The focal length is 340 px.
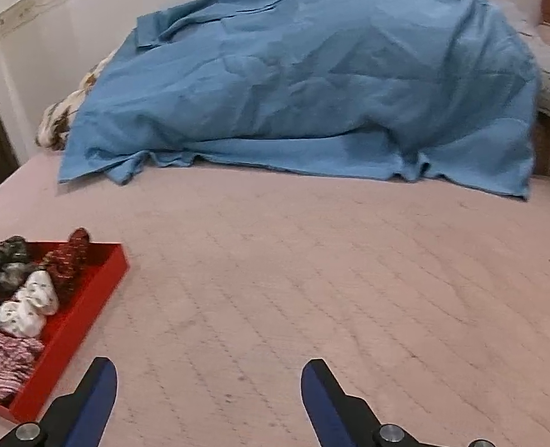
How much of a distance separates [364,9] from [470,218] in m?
0.40

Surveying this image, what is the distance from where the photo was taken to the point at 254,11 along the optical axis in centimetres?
71.6

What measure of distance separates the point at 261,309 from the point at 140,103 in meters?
0.51

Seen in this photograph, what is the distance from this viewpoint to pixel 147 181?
0.59 m

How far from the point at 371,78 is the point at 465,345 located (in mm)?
440

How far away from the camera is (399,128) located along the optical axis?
562 millimetres

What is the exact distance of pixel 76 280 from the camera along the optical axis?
1.077ft

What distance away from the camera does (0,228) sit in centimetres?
50.6

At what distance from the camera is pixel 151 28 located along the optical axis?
79.0cm

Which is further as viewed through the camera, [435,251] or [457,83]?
[457,83]

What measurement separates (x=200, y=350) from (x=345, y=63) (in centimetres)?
50.1

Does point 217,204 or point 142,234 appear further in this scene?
point 217,204

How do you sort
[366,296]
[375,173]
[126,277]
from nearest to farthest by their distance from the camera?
[366,296] < [126,277] < [375,173]

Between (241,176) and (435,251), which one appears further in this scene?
(241,176)

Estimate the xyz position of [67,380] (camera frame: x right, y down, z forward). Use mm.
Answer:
(-188, 143, 249)

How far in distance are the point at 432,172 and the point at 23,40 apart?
133.3 centimetres

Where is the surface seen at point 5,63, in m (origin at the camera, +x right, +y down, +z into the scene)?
(-0.984, -0.686, 0.917)

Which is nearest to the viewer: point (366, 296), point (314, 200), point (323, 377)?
point (323, 377)

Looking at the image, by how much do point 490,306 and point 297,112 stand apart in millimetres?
433

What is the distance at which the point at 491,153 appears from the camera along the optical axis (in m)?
0.53

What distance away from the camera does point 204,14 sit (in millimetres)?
754

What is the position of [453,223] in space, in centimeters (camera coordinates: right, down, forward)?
(25.3, -0.8, 43.6)

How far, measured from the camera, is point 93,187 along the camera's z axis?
1.959 feet
